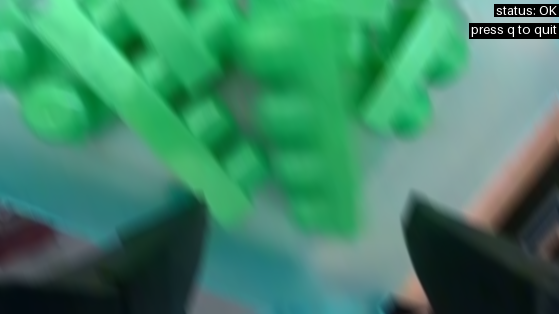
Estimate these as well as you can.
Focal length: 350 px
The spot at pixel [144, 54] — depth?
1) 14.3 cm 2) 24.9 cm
1) 14.3 cm
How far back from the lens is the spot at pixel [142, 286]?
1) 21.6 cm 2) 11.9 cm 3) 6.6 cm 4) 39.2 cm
3) 6.6 cm
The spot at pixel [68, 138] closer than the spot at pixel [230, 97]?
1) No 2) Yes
2) Yes
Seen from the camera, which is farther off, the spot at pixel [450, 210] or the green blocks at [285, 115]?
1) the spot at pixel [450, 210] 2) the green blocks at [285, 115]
1) the spot at pixel [450, 210]
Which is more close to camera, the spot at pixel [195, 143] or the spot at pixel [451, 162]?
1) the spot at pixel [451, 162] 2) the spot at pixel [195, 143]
2) the spot at pixel [195, 143]
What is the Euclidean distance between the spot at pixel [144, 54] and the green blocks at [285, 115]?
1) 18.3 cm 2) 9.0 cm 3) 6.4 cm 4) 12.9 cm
3) 6.4 cm
